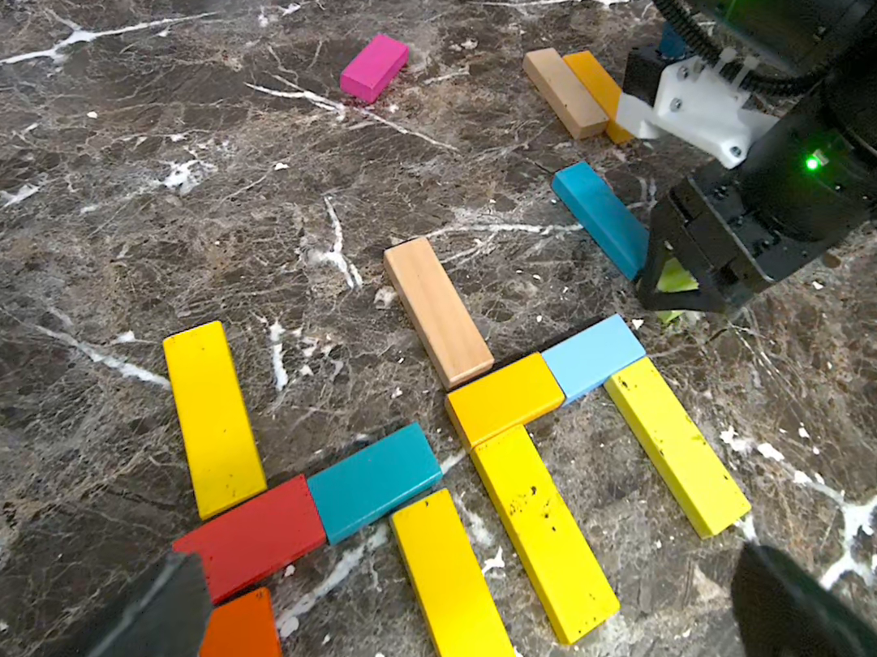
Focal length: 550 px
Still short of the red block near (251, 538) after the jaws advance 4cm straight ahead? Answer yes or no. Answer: yes
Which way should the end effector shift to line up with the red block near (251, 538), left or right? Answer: left
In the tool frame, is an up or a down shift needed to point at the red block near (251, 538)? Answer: down
